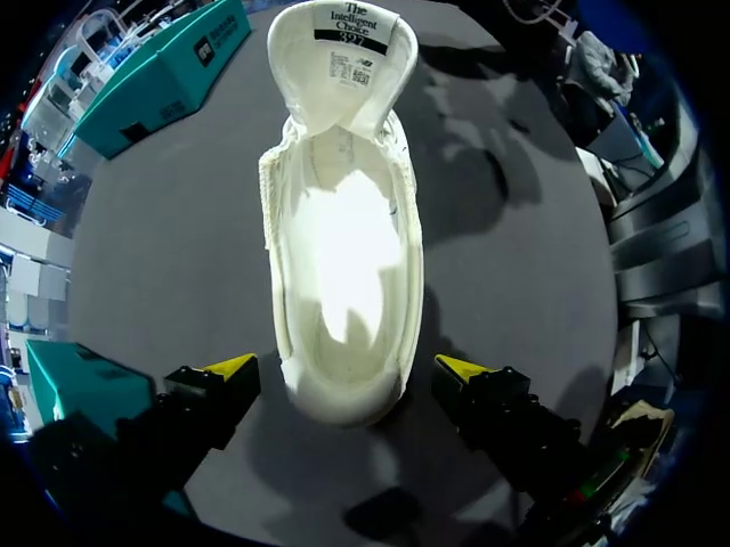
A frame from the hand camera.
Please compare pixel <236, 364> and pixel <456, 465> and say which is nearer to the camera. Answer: Pixel <236, 364>
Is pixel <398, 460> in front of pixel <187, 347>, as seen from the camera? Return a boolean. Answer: True
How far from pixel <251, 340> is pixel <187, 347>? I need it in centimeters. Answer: 8.2 cm
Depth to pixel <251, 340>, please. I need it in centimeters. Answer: 19.8 cm
